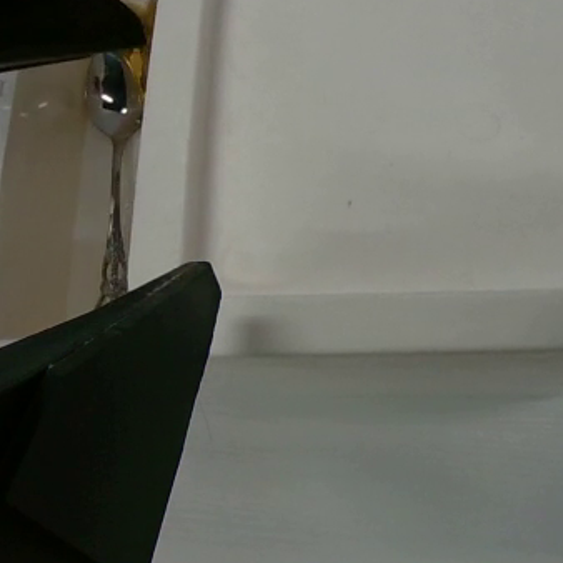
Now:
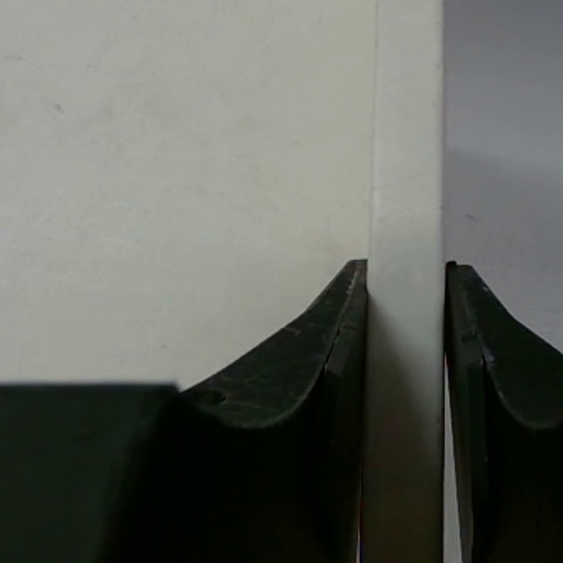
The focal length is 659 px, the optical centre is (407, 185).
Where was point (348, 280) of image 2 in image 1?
on the gripper
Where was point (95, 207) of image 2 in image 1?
out of view
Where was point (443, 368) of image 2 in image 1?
on the gripper
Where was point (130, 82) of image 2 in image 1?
out of view
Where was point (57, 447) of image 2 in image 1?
on the gripper
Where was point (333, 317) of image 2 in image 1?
on the gripper
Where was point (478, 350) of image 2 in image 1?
on the gripper
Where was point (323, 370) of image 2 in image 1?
on the gripper
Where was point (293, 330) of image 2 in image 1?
on the gripper
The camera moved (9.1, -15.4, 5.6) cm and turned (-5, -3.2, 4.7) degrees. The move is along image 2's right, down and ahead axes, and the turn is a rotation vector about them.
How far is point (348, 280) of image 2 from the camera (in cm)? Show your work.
In image 1: it moves with the camera, so can't triangulate
Depth ≈ 12.7 cm
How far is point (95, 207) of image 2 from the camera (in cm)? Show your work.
In image 1: out of view, so can't triangulate
Depth ≈ 16.6 cm
